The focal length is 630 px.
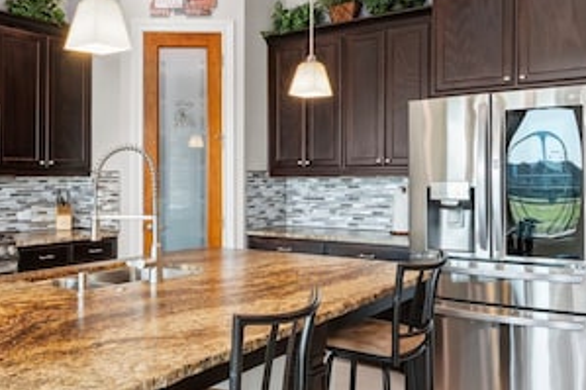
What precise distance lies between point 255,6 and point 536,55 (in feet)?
6.92

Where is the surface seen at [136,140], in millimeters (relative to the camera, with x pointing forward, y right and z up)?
(4678, -1200, 421)

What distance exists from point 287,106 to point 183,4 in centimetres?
116

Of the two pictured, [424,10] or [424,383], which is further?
[424,10]

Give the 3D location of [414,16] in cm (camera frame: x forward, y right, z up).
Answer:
(461, 81, 124)

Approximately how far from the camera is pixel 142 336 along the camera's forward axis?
5.13 ft

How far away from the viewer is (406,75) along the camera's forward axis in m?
4.65

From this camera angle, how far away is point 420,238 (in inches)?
162

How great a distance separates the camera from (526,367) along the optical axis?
3.78 meters

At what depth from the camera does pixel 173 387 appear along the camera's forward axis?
1443 millimetres

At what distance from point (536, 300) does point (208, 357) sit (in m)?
2.78

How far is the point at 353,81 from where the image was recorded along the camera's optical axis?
4.86 m

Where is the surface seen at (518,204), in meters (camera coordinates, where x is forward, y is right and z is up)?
(3.81, 1.21, -0.05)

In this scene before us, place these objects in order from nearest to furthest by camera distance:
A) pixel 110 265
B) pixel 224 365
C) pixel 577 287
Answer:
pixel 224 365, pixel 110 265, pixel 577 287

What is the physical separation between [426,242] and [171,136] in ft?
6.58

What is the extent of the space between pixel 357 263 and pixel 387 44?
222cm

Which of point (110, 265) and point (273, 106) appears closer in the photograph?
point (110, 265)

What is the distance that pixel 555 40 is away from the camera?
12.9 feet

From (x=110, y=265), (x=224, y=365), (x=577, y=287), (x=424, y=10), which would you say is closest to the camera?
(x=224, y=365)

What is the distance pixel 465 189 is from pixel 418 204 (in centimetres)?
30

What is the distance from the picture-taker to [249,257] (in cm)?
312

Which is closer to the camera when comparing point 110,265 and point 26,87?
point 110,265

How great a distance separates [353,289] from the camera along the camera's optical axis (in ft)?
7.66
